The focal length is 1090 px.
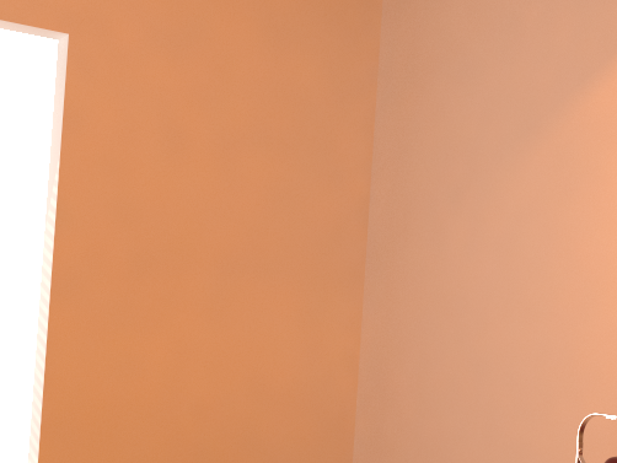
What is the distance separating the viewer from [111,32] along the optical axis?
3427 mm

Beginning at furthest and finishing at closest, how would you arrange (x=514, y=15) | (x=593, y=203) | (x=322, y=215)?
(x=322, y=215)
(x=514, y=15)
(x=593, y=203)

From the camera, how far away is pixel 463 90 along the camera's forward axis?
11.5 ft

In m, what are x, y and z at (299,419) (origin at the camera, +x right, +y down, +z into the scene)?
(-0.03, 0.65, 3.72)

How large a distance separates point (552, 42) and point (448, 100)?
48 cm

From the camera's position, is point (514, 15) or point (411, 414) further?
point (411, 414)

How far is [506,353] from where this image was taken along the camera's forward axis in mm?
3208

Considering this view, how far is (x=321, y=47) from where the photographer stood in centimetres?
383

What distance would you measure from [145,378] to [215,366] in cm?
25

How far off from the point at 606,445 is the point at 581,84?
1000 mm

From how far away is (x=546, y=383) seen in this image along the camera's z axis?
306 cm

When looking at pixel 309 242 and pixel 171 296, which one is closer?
pixel 171 296

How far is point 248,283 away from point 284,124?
557 millimetres

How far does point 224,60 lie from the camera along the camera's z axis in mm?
3629

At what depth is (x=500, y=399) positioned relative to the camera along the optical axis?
321 centimetres

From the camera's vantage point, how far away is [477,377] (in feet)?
10.9

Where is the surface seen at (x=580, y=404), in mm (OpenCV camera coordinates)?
(739, 470, 2934)

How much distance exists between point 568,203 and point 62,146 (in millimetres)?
1508

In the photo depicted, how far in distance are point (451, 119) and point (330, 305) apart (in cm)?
77

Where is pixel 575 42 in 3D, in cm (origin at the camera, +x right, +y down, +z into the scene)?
(75, -53, 311)

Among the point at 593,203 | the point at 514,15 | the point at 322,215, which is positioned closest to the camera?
the point at 593,203

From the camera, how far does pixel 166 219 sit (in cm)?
349

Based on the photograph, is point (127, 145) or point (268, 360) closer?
point (127, 145)
